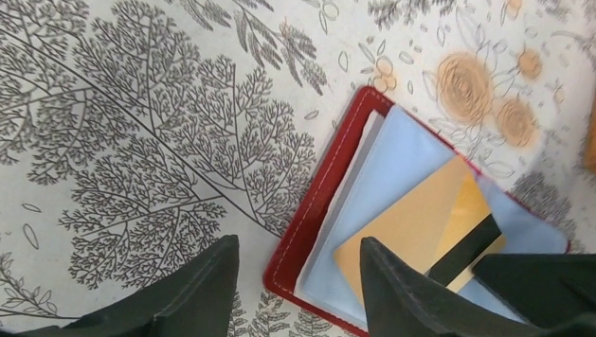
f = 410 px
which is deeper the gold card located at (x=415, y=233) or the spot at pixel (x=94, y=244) The gold card located at (x=415, y=233)
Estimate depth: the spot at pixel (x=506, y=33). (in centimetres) Approx. 23.7cm
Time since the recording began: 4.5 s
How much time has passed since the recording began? 4.5 seconds
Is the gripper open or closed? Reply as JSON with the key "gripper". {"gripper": "open"}
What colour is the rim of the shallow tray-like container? The rim is dark red.
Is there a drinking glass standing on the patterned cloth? No, there is no drinking glass on the cloth.
